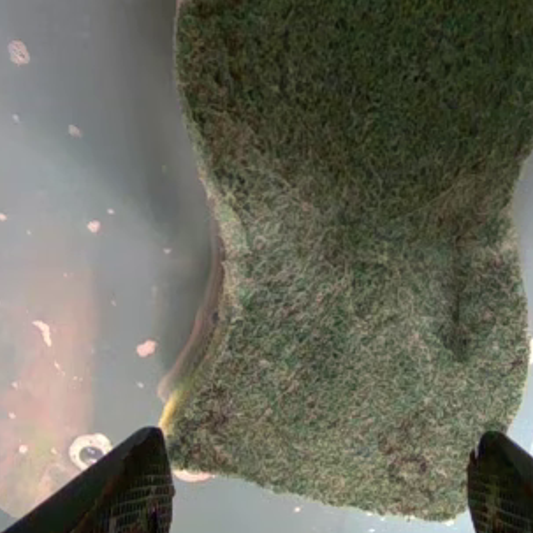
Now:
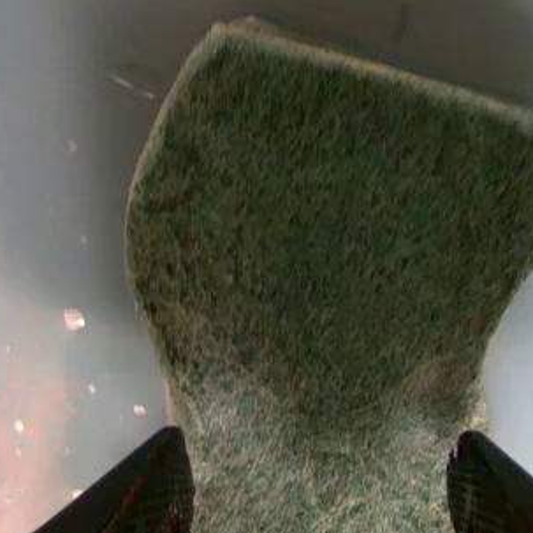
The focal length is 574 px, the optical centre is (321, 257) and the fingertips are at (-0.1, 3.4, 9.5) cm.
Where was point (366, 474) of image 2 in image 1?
[401, 285]
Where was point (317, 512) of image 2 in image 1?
[354, 319]
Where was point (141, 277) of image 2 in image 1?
[190, 85]
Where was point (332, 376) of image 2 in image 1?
[372, 184]
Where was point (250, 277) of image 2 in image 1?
[296, 85]
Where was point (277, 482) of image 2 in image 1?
[316, 294]
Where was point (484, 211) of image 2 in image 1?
[528, 20]
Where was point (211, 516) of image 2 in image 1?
[254, 328]
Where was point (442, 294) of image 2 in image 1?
[481, 107]
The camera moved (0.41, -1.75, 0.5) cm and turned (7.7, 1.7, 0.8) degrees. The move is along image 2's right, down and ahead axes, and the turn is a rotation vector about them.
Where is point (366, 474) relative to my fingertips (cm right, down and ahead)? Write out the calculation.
In image 1: (401, 285)
Lens distortion: small
Corrected for the turn = (401, 285) rotated by (-7.7, -1.7, -0.8) degrees = (386, 362)
Parallax in y = 362 − 474 = -112 px
Pixels from centre = 362 − 257 = 105 px
Depth = (focal length × move down − pixels from centre × move ahead) / parallax = (574 × (-1.75) − 105 × 0.5) / (-112) = (-1004.5 − 52.5) / (-112) = -1057 / (-112) = 9.4 cm
Right of the camera = (x − centre x) × depth / focal length = (366 − 321) × 9.4 / 574 = 0.7 cm
Down from the camera = (y − centre y) × depth / focal length = (474 − 257) × 9.4 / 574 = 3.6 cm
From the fingertips = (right, down, depth) − fingertips = (0.7, 3.6, 9.4) − (-0.1, 3.4, 9.5) = (0.8, 0.2, -0.1) cm
Is that point where the fingertips would close? yes
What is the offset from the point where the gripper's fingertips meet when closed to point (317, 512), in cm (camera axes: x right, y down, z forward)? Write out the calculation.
In image 1: (354, 319)
Lens distortion: small
Corrected for the turn = (354, 319) rotated by (-7.7, -1.7, -0.8) degrees = (339, 398)
Parallax in y = 398 − 512 = -114 px
Pixels from centre = 398 − 257 = 141 px
Depth = (focal length × move down − pixels from centre × move ahead) / parallax = (574 × (-1.75) − 141 × 0.5) / (-114) = (-1004.5 − 70.5) / (-114) = -1075 / (-114) = 9.4 cm
Right of the camera = (x − centre x) × depth / focal length = (317 − 321) × 9.4 / 574 = -0.1 cm
Down from the camera = (y − centre y) × depth / focal length = (512 − 257) × 9.4 / 574 = 4.2 cm
From the fingertips = (right, down, depth) − fingertips = (-0.1, 4.2, 9.4) − (-0.1, 3.4, 9.5) = (0.0, 0.8, -0.1) cm
Is that point where the fingertips would close? yes
